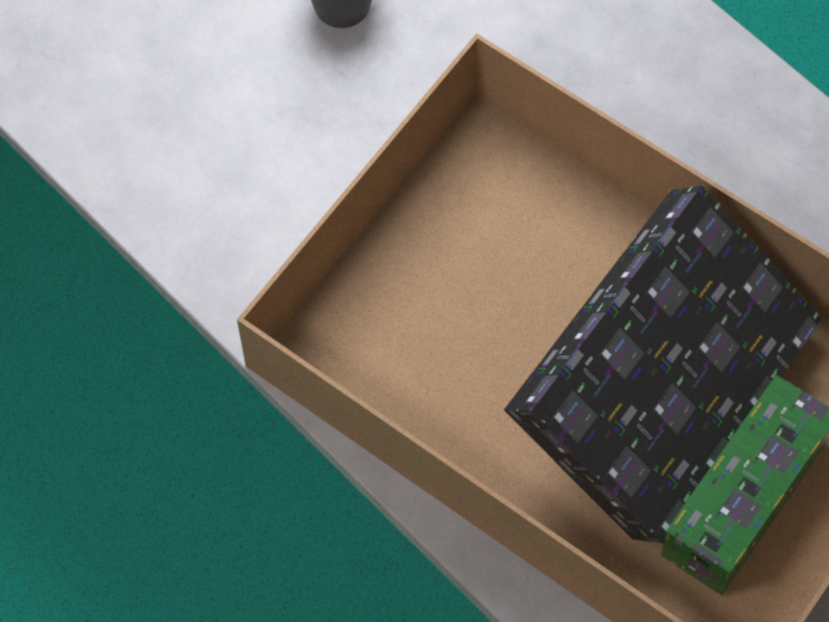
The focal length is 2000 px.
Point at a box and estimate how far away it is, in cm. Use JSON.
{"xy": [748, 485], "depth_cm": 190.9}
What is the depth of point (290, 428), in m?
2.724
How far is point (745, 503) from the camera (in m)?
1.902
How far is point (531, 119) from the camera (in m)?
2.124
